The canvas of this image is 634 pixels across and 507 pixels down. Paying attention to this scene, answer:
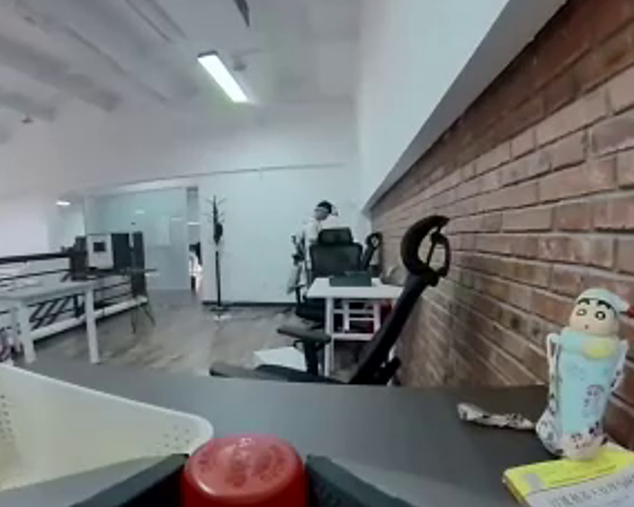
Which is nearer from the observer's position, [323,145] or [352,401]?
[352,401]

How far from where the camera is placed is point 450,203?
1.331 metres

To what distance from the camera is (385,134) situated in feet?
6.650

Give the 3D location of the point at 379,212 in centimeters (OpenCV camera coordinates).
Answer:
(67.8, -44.8, 370.4)

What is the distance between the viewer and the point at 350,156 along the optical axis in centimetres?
496.8

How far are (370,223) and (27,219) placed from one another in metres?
5.507

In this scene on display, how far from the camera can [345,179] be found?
4.994 m

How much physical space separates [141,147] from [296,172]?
260.5 centimetres

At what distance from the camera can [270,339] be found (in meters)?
3.475

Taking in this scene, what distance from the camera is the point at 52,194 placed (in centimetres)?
444.8

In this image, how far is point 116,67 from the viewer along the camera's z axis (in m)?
3.618

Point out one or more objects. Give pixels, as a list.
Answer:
- small figurine (579,372)

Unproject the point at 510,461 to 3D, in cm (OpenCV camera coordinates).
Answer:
(26.8, 26.2, 37.8)

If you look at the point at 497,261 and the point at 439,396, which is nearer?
the point at 439,396

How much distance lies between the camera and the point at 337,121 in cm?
496.5

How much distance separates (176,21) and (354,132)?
3.140 m

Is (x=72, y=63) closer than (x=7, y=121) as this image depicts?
Yes

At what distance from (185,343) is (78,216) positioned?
319.2cm
